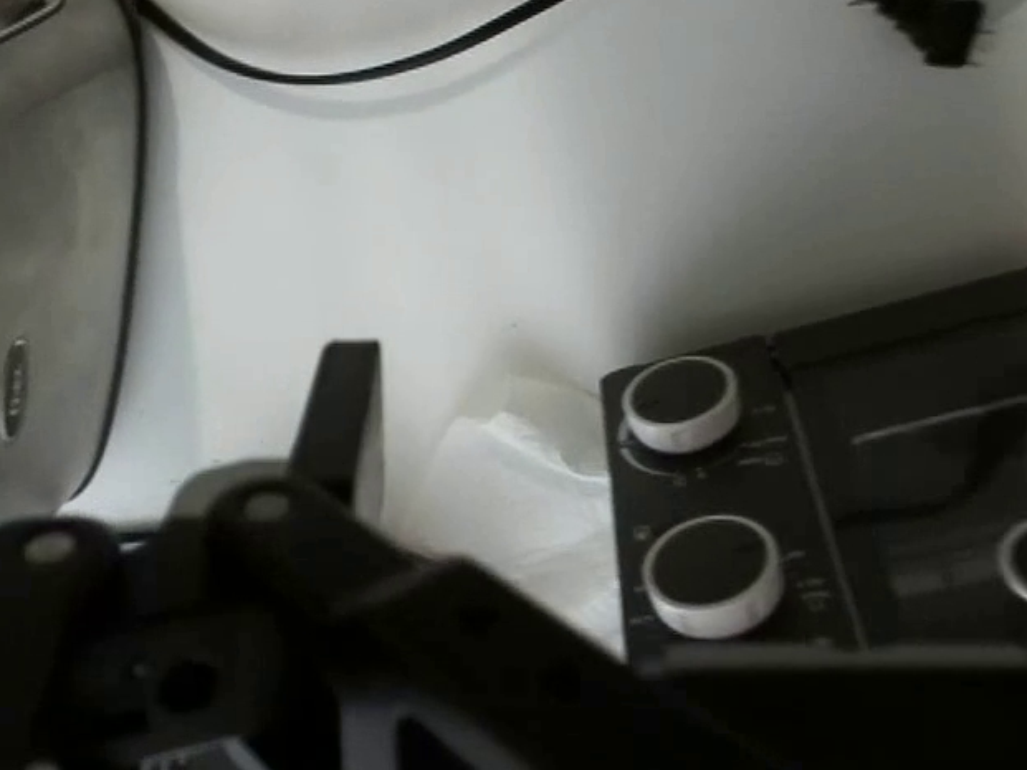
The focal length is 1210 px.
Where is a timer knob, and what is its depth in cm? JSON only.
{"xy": [683, 390], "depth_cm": 45.7}
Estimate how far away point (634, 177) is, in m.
0.495
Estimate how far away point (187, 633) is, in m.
0.112
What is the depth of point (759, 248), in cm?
50.3
